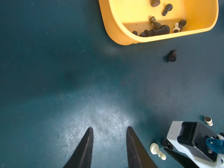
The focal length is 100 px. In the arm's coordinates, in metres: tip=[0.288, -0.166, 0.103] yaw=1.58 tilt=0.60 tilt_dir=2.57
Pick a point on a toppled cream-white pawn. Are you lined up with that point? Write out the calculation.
Toppled cream-white pawn: at (158, 151)
Going straight down, the gripper lands at: (91, 109)
Error right in the image ≈ 0.140 m
Error up in the image ≈ -0.093 m
Image right, in the arm's axes = (cos(yaw), sin(yaw)) = (cos(1.58), sin(1.58)) = (-0.009, 1.000)
Image up, in the arm's axes = (-sin(yaw), cos(yaw)) = (-1.000, -0.009)
Move = error right × image right + error up × image up = 0.140 × (-0.009, 1.000) + (-0.093) × (-1.000, -0.009) = (0.092, 0.141) m
Goal = tip + move = (0.288, -0.166) + (0.092, 0.141) = (0.380, -0.025) m
Length of the move = √(0.092² + 0.141²) = 0.168 m
Lined up (within 0.02 m)? 0.168 ≥ 0.02, so no
